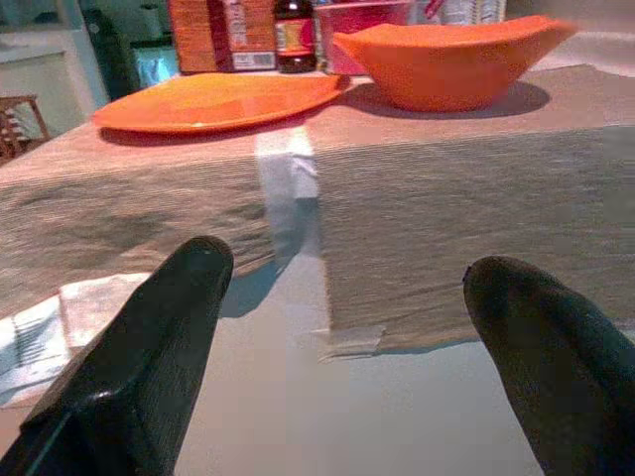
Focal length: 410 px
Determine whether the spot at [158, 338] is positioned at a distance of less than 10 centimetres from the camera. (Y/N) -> Y
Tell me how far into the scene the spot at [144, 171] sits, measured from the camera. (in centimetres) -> 25.3
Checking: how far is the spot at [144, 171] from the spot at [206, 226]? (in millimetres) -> 52
